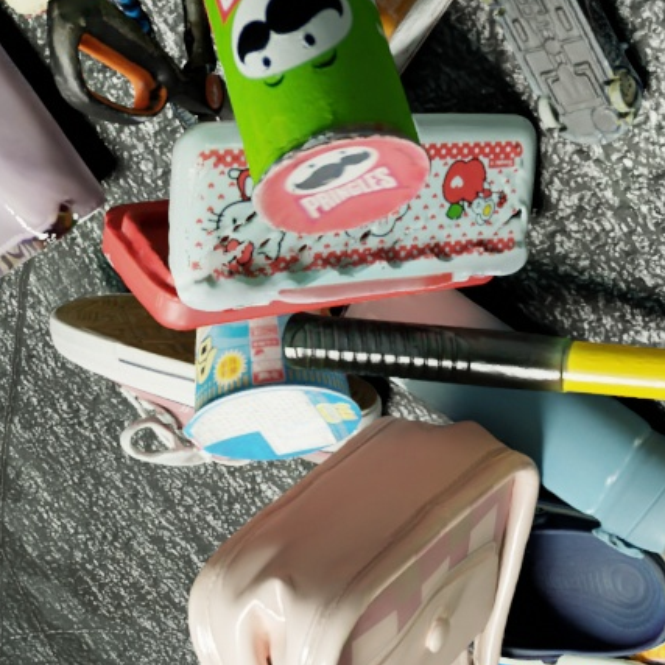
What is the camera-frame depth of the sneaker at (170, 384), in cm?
92.9
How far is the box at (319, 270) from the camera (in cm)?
66.7
